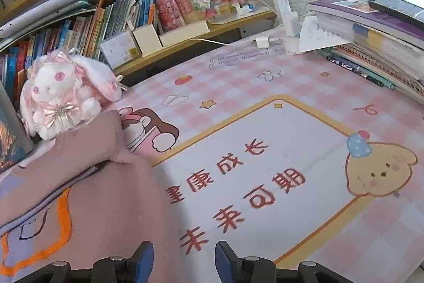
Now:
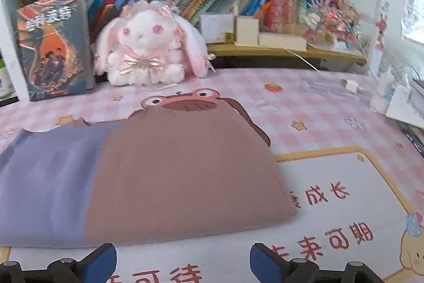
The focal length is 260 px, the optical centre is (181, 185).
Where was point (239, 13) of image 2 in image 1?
[134, 27]
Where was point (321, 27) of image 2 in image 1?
[216, 2]
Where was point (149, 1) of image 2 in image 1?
[50, 53]
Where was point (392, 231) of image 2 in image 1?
[330, 162]
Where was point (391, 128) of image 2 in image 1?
[315, 62]
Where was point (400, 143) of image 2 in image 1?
[326, 71]
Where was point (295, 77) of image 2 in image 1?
[205, 60]
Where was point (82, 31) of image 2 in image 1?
[4, 105]
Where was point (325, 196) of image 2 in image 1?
[239, 159]
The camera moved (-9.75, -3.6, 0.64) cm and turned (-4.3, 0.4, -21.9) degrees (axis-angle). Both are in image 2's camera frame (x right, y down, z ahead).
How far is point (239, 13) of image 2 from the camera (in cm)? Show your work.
Match in image 1: (134, 27)
Lens distortion: too large to triangulate
Depth: about 52.3 cm
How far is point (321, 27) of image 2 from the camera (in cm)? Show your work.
Match in image 1: (216, 2)
Lens distortion: too large to triangulate
Depth: about 51.0 cm
